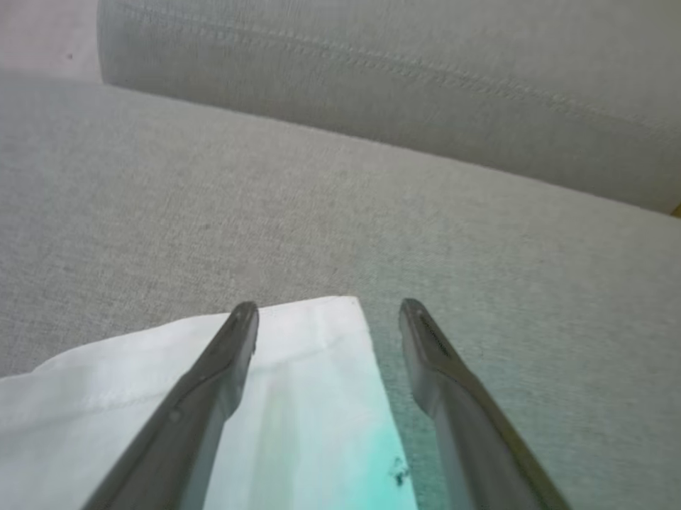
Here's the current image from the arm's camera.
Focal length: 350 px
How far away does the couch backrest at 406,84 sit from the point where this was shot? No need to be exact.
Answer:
~0.26 m
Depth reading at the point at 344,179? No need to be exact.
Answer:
~0.18 m
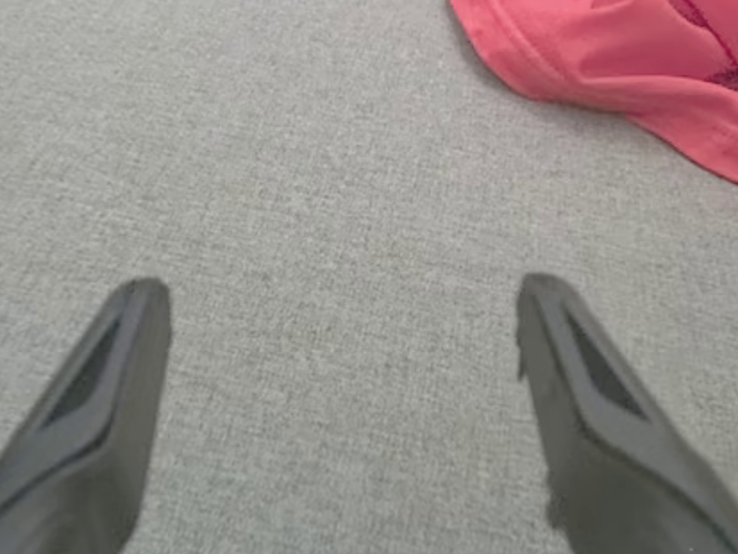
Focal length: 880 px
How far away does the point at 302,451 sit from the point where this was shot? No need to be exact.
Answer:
~0.19 m
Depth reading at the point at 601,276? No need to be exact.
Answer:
~0.24 m
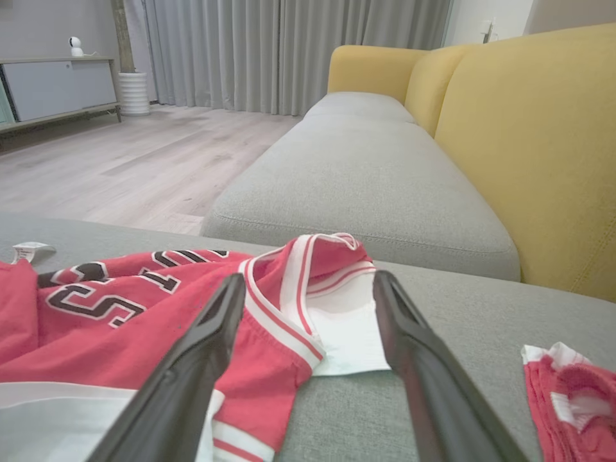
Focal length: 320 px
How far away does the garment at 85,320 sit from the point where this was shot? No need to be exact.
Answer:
~0.21 m
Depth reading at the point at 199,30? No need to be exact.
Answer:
~3.33 m
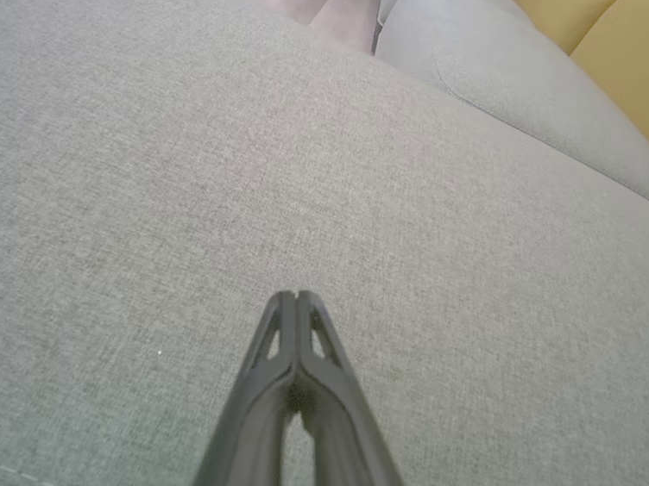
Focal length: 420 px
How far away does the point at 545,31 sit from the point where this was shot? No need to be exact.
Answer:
~1.74 m
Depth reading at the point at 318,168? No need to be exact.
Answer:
~0.23 m
